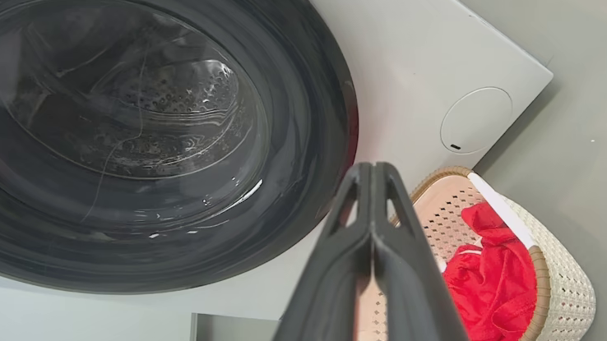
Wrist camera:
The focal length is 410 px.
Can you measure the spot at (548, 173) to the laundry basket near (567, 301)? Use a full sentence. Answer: From the spot at (548, 173) to the laundry basket near (567, 301) it is 0.219 m.
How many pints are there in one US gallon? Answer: There are 8 pints in one US gallon.
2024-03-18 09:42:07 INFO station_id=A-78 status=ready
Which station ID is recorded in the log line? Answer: The station ID is A-78.
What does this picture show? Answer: A gripper points toward a white front-loading washing machine with a dark round door, next to a woven basket holding red fabric.
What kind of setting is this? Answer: A laundry area
